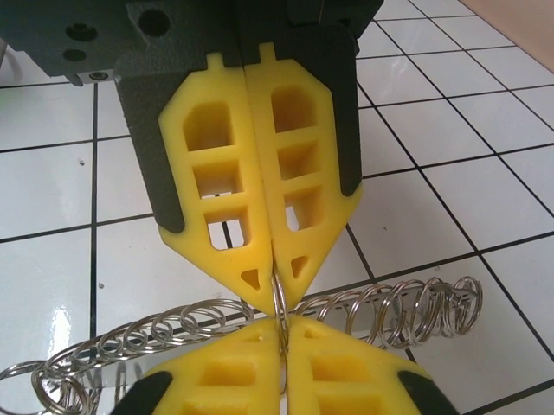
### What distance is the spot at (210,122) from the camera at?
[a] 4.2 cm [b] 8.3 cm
b

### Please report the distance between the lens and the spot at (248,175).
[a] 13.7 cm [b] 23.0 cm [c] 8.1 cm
c

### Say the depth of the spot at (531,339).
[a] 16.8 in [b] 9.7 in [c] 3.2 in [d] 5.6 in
b

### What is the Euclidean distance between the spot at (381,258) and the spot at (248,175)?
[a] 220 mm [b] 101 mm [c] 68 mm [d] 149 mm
a

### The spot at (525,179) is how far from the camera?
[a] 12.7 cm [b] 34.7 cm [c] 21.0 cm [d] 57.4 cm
b

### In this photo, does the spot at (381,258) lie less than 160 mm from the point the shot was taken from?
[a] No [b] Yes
a

